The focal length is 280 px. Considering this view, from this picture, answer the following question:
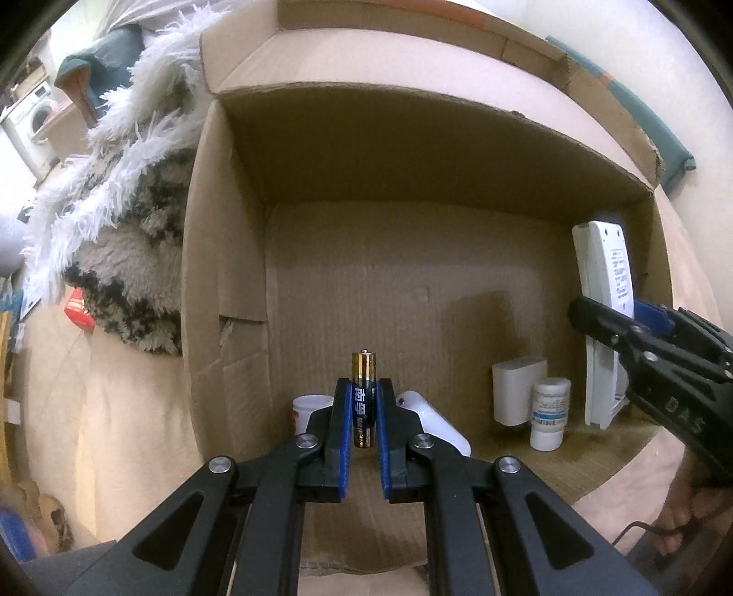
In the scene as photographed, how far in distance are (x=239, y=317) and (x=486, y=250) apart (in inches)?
6.69

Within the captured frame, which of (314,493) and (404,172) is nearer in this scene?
(314,493)

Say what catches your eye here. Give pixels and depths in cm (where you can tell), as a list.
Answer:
- open cardboard box (367, 284): 17.8 cm
- remote (605, 294): 11.0 cm
- white rectangular block (518, 390): 16.0 cm
- shaggy rug (124, 193)
- small white medicine bottle (550, 413): 13.9 cm
- white rounded case (435, 422): 14.4 cm

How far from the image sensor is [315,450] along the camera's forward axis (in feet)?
0.243

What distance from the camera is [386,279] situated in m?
0.180

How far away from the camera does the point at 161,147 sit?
0.109 meters

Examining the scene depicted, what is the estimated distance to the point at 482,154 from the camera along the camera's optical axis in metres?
0.119

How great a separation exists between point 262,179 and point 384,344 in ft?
0.403

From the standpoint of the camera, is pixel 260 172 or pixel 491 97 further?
pixel 260 172

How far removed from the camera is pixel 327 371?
6.76 inches

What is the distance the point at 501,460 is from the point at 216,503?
75 mm

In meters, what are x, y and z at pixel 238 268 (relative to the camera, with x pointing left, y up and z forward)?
(0.055, 0.019, 0.115)

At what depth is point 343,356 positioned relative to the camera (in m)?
0.174

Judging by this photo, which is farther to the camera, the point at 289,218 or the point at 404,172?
the point at 289,218

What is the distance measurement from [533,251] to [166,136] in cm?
27.1

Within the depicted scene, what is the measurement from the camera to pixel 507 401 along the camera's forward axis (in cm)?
16.4

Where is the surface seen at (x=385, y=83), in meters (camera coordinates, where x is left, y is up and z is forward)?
(-0.008, 0.084, 0.079)

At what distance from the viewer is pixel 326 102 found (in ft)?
0.275
